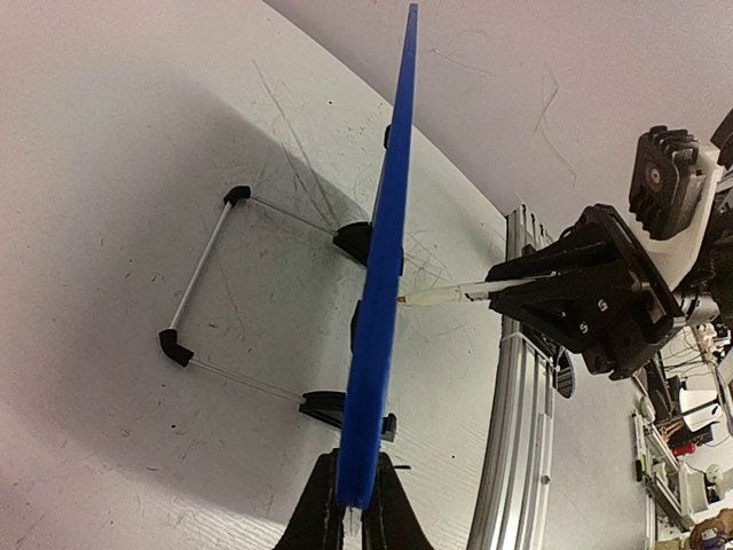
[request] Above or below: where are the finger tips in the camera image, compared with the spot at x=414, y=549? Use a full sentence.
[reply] In the camera image, the finger tips are above the spot at x=414, y=549.
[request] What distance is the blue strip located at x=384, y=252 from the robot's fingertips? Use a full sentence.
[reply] From the end effector fingertips to the blue strip located at x=384, y=252 it is 60 mm.
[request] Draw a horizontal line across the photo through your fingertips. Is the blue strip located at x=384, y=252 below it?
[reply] No.
